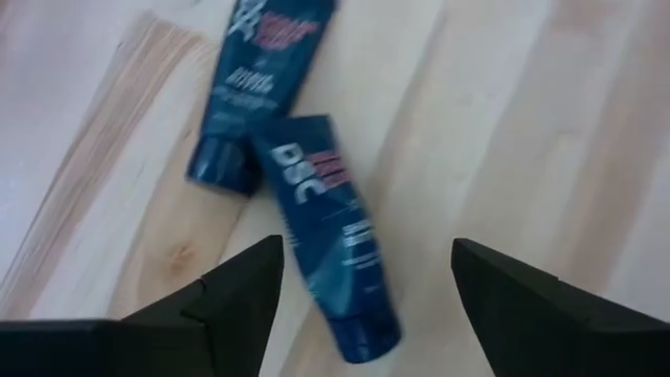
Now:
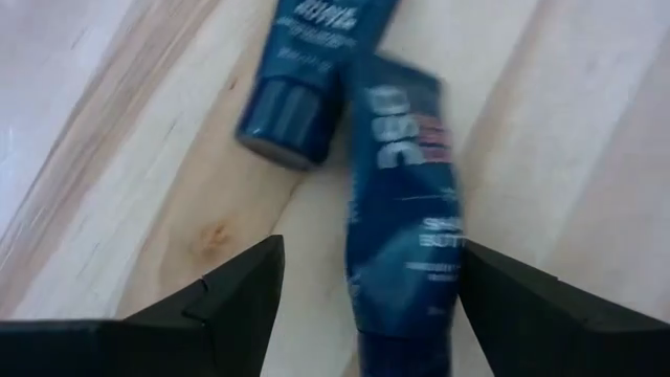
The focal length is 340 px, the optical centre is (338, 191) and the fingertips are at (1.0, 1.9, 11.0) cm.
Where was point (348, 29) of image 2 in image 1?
[266, 93]
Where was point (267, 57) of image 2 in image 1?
[206, 118]
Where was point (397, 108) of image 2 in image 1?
[295, 158]
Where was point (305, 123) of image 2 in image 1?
[236, 167]
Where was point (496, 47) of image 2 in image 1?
[390, 94]
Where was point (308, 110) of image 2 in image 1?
[237, 158]
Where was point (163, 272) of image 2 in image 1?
[141, 285]
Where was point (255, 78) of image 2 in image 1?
[199, 133]
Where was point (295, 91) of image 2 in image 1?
[227, 145]
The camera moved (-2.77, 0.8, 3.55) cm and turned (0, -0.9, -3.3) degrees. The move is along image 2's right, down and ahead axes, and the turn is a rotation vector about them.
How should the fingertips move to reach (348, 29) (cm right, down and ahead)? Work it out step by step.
Match in image 1: (266, 93)
Lens distortion: small
With the camera's turn undone = (266, 93) rotated by (0, 0.9, 3.3) degrees = (277, 89)
Parallax in x = 277 - 348 = -71 px
Pixels from centre = 277 - 338 = -61 px
Depth = (focal length × move right - pixels from centre × move ahead) / parallax = (340 × (-2.77) - (-61) × 3.55) / (-71) = (-941.8 - (-216.55)) / (-71) = -725.25 / (-71) = 10.2 cm
Right of the camera = (x - centre x) × depth / focal length = (348 - 338) × 10.2 / 340 = 0.3 cm
Down from the camera = (y - centre y) × depth / focal length = (29 - 191) × 10.2 / 340 = -4.9 cm
From the fingertips = (right, down, depth) - fingertips = (0.3, -4.9, 10.2) - (1.0, 1.9, 11.0) = (-0.7, -6.8, -0.8) cm
Between the fingers? no
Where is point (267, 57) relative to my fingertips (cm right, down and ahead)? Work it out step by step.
Match in image 1: (206, 118)
Lens distortion: small
With the camera's turn undone = (206, 118) rotated by (0, 0.9, 3.3) degrees = (216, 111)
Parallax in y = 111 - 57 = 54 px
Pixels from centre = 111 - 191 = -80 px
Depth = (focal length × move down - pixels from centre × move ahead) / parallax = (340 × 0.8 - (-80) × 3.55) / 54 = (272 - (-284)) / 54 = 556 / 54 = 10.3 cm
Right of the camera = (x - centre x) × depth / focal length = (267 - 338) × 10.3 / 340 = -2.2 cm
Down from the camera = (y - centre y) × depth / focal length = (57 - 191) × 10.3 / 340 = -4.1 cm
From the fingertips = (right, down, depth) - fingertips = (-2.2, -4.1, 10.3) - (1.0, 1.9, 11.0) = (-3.2, -6.0, -0.7) cm
Between the fingers? no
